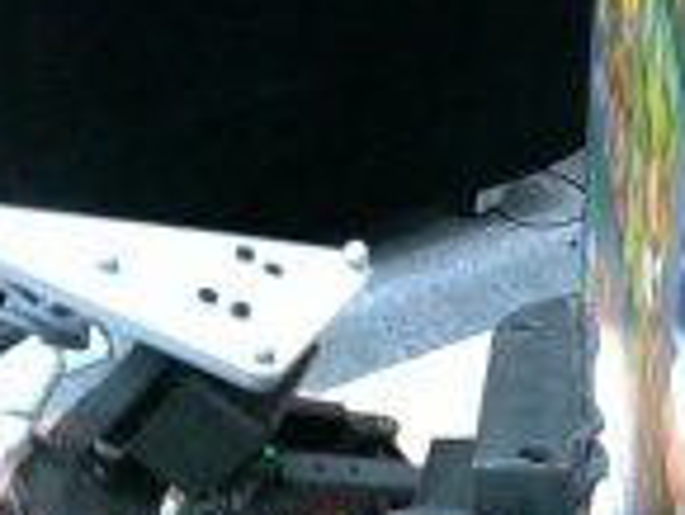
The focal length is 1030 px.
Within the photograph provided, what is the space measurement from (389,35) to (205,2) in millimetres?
269

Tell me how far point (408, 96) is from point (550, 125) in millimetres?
286

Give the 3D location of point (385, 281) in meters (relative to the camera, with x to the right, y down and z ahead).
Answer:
(0.078, 0.040, 1.745)

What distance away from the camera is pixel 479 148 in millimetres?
1682

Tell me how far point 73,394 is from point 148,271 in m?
0.040

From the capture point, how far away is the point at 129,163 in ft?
4.741

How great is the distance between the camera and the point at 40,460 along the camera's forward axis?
0.237 meters

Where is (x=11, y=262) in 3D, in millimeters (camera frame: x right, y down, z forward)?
(-58, 1, 206)

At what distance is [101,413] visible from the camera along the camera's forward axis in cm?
22.2

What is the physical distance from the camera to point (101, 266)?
0.211 meters

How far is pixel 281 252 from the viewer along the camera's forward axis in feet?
0.766

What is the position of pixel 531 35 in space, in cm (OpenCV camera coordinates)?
(29.7, -34.7, 159.8)

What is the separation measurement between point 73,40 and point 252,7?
0.727ft

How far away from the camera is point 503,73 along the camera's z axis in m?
1.619

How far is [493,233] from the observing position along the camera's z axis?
1.827 m

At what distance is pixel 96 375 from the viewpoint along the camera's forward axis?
9.21 inches

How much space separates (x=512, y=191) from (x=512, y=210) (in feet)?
0.223
